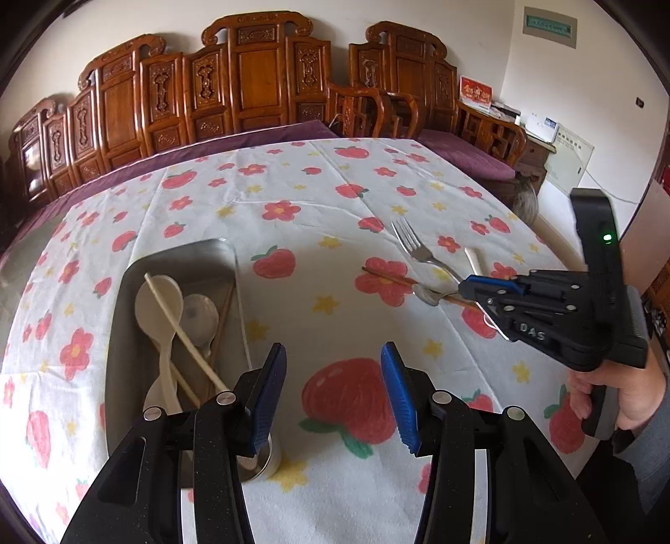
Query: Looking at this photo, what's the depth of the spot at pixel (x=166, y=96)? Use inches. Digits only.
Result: 29.1
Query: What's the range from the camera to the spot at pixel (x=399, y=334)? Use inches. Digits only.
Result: 9.2
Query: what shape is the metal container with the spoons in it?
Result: rectangular with rounded corners
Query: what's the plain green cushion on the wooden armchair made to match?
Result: the cushion is purple, not green
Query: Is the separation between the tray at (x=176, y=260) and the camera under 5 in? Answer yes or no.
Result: No.
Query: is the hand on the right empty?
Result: no, it's holding a black gripper
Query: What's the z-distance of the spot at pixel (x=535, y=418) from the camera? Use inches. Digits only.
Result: 6.7
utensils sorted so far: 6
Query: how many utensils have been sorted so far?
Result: 6 utensils
